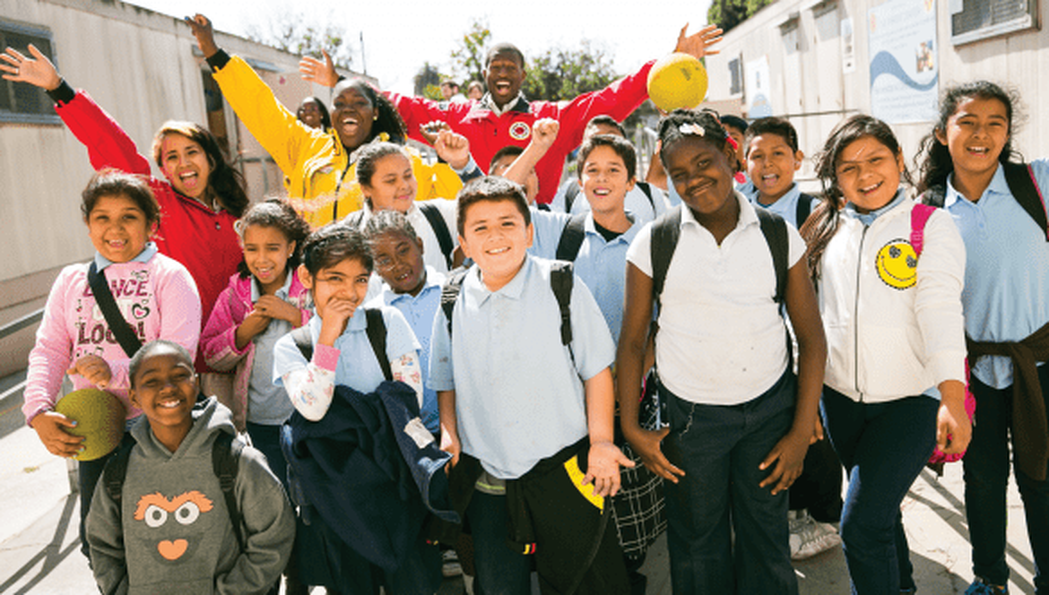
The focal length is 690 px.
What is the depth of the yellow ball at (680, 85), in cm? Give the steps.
Edge pixels: (646, 82), (707, 82)
True size: about 29.0 cm
Size in the image = 707 - 646 = 61 px
Distance = focal length * true size / size in the image = 690 * 29.0 / 61 = 328.0 cm
